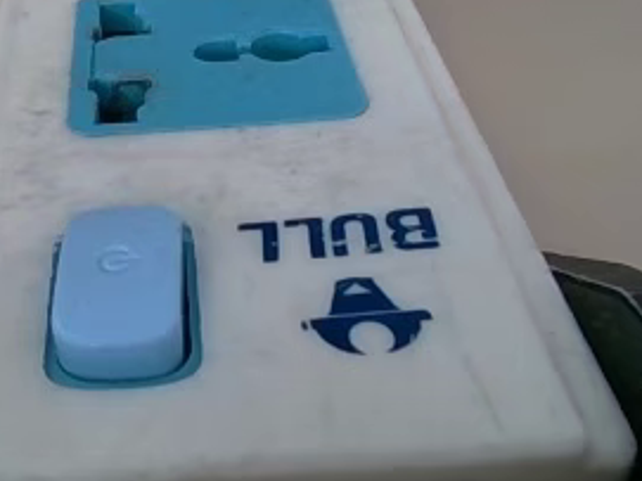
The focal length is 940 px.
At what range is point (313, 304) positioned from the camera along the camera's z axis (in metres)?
0.078

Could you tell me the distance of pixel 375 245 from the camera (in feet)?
0.272

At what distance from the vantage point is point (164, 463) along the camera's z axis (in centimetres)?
6.6

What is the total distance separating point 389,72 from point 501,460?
1.97 inches

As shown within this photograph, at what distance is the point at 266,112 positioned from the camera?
0.323ft

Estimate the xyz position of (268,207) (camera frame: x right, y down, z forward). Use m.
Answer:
(-0.005, -0.003, 0.086)

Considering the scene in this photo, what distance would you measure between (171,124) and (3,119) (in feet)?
0.061

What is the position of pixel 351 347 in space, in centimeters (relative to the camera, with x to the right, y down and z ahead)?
(0.2, 0.8, 7.5)

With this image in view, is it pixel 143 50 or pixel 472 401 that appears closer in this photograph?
pixel 472 401

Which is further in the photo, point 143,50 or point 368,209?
point 143,50

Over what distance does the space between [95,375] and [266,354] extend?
1.3cm

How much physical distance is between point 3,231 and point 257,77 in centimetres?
3.6

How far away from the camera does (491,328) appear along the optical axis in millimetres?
77

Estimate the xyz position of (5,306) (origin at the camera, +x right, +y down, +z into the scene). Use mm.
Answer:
(-26, 6, 75)

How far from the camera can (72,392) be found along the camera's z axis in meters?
0.069

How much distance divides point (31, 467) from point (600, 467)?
4.0cm

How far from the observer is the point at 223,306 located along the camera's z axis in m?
0.077

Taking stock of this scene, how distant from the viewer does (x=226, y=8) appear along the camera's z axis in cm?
11.7

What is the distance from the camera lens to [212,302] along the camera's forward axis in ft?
0.253

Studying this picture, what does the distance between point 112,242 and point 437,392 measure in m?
0.028
